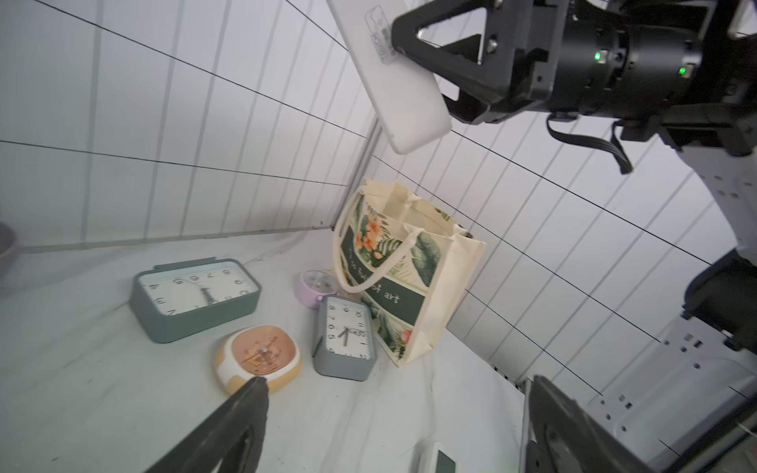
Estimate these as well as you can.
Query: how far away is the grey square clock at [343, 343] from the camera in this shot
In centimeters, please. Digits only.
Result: 43.8
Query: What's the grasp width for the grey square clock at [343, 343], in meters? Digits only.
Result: 0.107
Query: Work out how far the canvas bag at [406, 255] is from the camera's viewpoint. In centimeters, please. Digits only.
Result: 48.2
